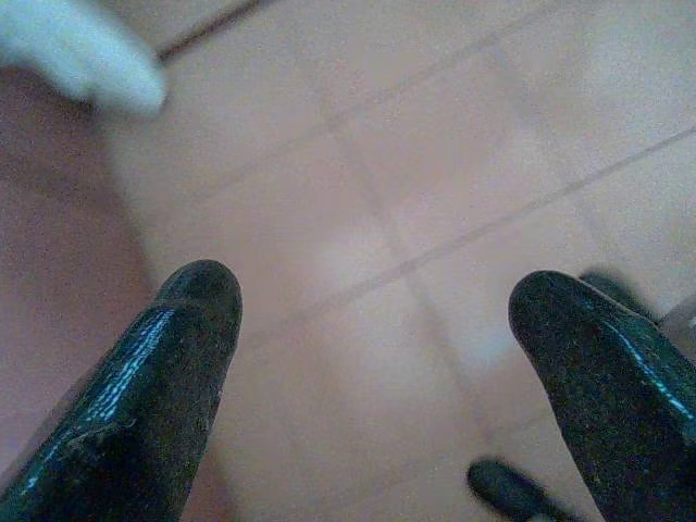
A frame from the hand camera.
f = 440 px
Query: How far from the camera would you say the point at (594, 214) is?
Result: approx. 66.7 centimeters
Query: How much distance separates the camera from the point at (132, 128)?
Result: approx. 86.2 centimeters
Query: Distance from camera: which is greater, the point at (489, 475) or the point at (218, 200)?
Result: the point at (218, 200)
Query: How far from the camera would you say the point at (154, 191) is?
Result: approx. 85.0 centimeters
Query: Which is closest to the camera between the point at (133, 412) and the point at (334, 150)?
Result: the point at (133, 412)
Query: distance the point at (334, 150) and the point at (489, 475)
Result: approx. 58.3 centimeters
